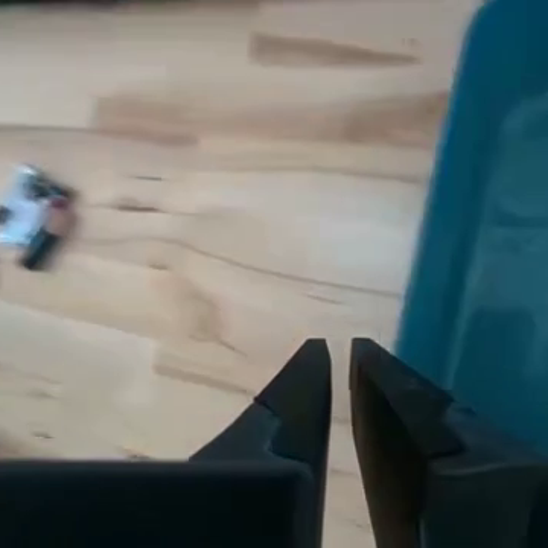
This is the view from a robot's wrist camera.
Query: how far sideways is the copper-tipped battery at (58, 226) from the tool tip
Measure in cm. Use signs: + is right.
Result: -17.1
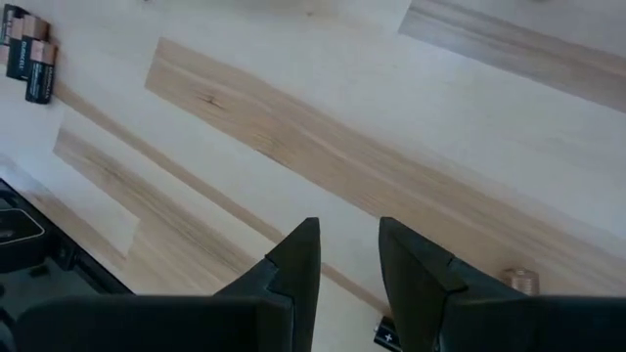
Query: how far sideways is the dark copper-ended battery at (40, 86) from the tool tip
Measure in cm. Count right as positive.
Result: -23.4
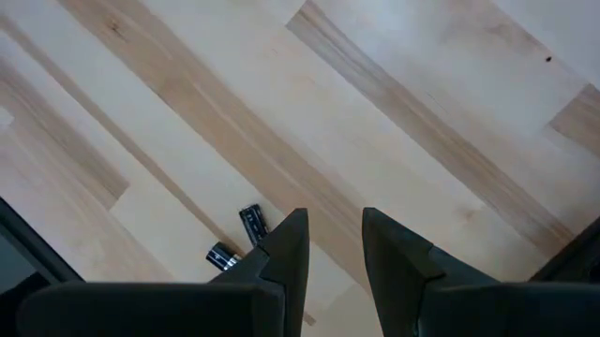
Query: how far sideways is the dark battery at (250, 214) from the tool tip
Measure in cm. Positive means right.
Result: -4.5
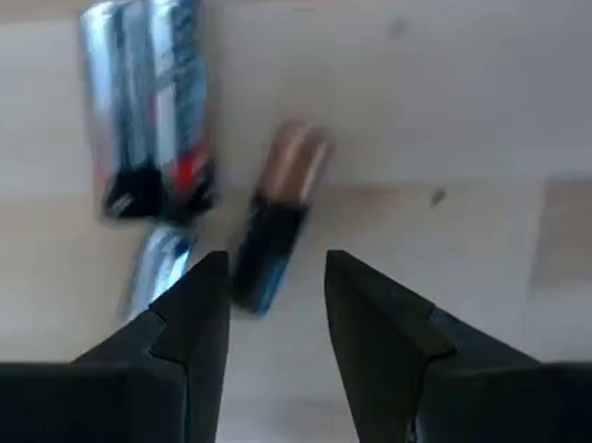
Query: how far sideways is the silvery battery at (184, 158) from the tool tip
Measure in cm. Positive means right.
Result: -2.2
